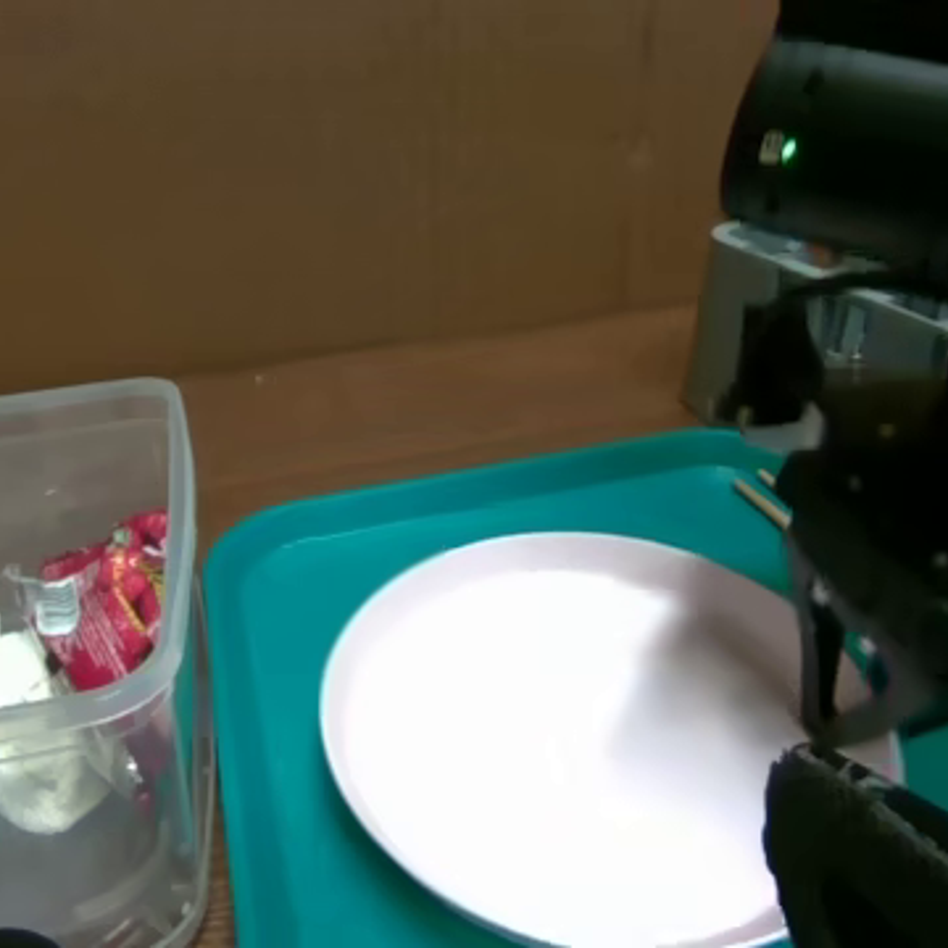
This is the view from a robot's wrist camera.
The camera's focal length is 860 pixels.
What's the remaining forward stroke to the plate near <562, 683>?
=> 7.0 inches in the pointing direction.
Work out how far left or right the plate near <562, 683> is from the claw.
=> 2.9 inches right, approximately.
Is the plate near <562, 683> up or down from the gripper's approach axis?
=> It's down in the gripper's frame.
